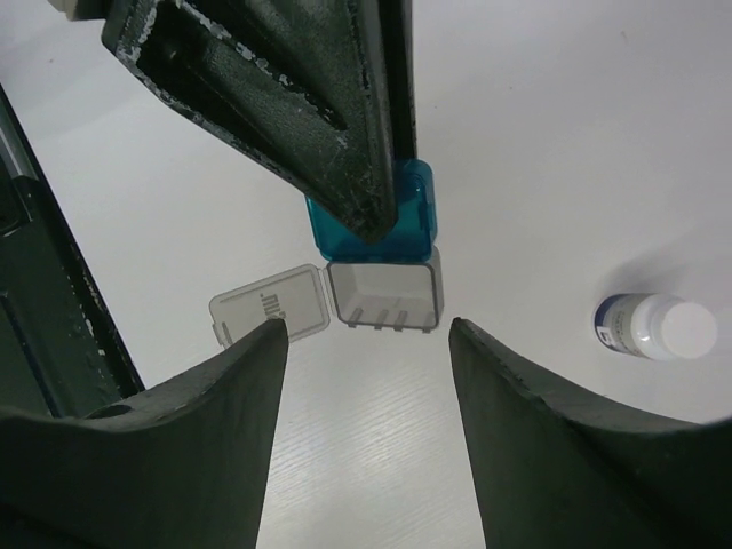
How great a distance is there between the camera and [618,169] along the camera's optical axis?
391 millimetres

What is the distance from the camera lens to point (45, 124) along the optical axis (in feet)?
1.32

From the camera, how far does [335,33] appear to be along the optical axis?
10.4cm

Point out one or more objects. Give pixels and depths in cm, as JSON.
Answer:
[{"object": "bottle", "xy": [654, 326], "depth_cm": 30.8}]

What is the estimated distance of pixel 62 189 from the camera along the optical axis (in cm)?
39.7

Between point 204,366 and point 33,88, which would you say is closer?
point 204,366

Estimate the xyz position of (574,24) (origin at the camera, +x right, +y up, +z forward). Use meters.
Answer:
(0.184, 0.228, 0.399)

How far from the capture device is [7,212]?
390 mm

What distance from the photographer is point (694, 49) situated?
396mm

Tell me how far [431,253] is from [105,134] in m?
0.39

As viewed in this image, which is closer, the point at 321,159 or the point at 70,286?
the point at 321,159

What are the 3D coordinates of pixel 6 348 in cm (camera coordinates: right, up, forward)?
(-31.8, -6.2, 38.6)

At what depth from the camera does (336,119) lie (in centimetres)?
11.6

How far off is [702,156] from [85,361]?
57.2 cm

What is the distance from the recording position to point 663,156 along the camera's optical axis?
39.1 cm

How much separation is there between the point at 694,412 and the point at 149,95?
55.5 centimetres

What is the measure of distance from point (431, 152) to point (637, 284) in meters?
0.21

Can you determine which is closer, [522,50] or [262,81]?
[262,81]
